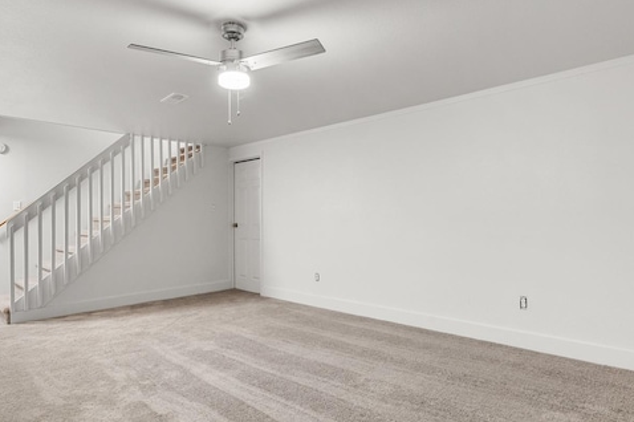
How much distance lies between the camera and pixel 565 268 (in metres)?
3.50

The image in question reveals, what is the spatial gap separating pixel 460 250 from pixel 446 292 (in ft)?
1.53

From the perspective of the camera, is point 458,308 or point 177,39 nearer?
point 177,39

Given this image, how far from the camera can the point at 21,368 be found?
3.12 metres

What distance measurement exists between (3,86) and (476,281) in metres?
4.67

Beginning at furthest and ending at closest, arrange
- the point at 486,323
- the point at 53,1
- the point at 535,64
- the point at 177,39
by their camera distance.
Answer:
the point at 486,323 > the point at 535,64 > the point at 177,39 > the point at 53,1

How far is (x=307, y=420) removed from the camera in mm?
2356

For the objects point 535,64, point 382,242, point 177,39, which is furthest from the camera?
point 382,242

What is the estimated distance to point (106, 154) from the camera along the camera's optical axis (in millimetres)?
5411

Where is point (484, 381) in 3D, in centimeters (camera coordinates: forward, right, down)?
(294, 119, 122)

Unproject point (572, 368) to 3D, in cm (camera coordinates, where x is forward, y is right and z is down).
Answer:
(321, 196, 121)

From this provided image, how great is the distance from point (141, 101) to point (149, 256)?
255 cm

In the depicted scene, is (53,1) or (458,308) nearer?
(53,1)

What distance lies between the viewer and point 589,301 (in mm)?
3380

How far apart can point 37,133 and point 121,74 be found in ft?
11.7

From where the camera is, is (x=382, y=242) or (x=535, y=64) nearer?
(x=535, y=64)

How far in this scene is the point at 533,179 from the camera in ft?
12.1

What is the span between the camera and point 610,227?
3297 mm

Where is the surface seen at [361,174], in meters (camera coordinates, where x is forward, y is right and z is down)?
(5.00, 0.53, -0.44)

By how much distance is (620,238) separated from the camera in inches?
128

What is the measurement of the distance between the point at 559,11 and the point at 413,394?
2.51m

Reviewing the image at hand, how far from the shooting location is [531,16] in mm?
2509

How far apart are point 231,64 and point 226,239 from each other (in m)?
4.50
